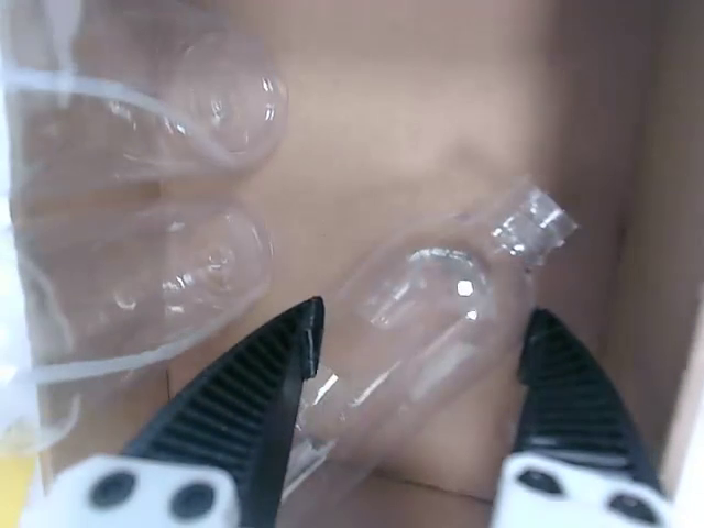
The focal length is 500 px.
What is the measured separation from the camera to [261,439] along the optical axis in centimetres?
9.1

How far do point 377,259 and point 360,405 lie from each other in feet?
0.169

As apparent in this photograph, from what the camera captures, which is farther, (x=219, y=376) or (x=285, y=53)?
(x=285, y=53)

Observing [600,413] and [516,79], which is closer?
[600,413]

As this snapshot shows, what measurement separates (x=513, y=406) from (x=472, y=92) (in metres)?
0.098

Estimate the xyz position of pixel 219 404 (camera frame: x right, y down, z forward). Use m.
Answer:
(-0.024, 0.028, 0.096)

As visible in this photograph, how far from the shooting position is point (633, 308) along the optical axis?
0.130 metres

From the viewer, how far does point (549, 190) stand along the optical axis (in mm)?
145

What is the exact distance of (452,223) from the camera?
0.155 m

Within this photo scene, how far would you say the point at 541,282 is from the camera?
0.151 m

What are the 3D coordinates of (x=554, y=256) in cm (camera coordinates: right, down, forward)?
(6.2, 0.0, 14.8)

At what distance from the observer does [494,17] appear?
13.8cm

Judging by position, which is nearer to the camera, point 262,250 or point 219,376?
point 219,376

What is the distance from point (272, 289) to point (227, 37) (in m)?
0.086

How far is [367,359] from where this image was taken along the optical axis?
0.170m

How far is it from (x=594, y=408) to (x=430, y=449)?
9.4cm

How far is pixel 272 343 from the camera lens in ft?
0.379

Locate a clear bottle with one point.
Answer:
(451, 275)
